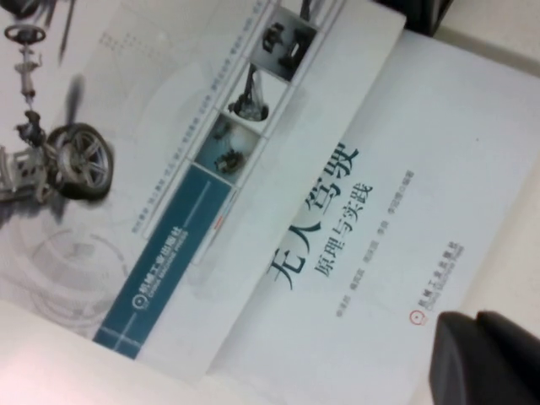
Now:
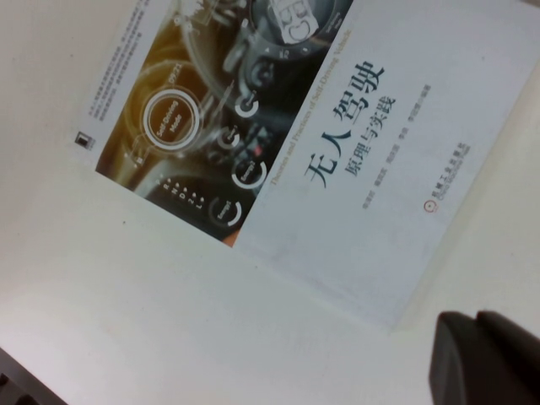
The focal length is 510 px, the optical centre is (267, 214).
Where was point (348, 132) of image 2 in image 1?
[318, 224]
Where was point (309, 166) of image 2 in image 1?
[272, 263]
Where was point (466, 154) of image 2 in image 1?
[458, 256]
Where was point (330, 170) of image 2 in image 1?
[297, 269]
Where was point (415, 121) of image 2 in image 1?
[396, 213]
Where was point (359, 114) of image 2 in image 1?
[329, 203]
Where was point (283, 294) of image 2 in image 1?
out of view
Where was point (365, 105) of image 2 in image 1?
[337, 193]
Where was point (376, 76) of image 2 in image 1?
[349, 159]
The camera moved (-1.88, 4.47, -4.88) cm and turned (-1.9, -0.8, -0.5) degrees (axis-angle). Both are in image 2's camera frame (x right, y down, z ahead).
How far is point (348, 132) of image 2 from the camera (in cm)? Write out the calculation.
Match in image 1: (318, 224)
Lens distortion: small
With the camera's turn undone = (318, 224) rotated by (1.9, 0.8, 0.5) degrees = (325, 208)
Parallax in y = 208 - 132 = 76 px
Pixels from centre = 208 - 214 = -6 px
Depth = (focal length · move down - pixels from centre · move ahead) / parallax = (510 · 4.47 - (-6) · (-4.88)) / 76 = (2279.7 - 29.28) / 76 = 2250.42 / 76 = 29.6 cm
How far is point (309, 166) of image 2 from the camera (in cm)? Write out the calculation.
Match in image 1: (272, 263)
Lens distortion: small
With the camera's turn undone = (272, 263) rotated by (1.9, 0.8, 0.5) degrees = (279, 246)
Parallax in y = 246 - 166 = 80 px
Pixels from centre = 246 - 214 = 32 px
Depth = (focal length · move down - pixels from centre · move ahead) / parallax = (510 · 4.47 - 32 · (-4.88)) / 80 = (2279.7 - (-156.16)) / 80 = 2435.86 / 80 = 30.4 cm
